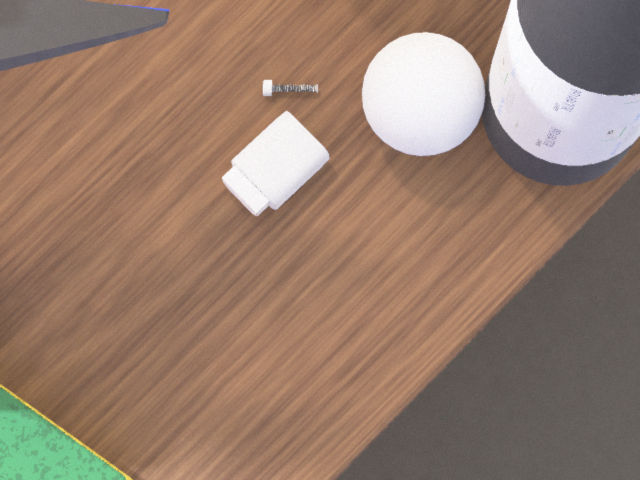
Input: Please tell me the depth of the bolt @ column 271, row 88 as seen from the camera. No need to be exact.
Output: Roughly 0.75 m from the viewpoint.
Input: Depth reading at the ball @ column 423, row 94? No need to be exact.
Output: It's about 0.70 m away.
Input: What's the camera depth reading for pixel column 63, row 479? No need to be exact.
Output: The camera is 0.69 m from pixel column 63, row 479.
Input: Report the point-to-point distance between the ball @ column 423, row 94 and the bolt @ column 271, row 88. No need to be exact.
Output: The distance is about 0.09 m.
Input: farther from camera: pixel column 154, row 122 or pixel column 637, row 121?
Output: Pixel column 154, row 122, I'd say.
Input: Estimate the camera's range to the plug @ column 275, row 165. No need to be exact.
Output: I'd say 0.73 m.
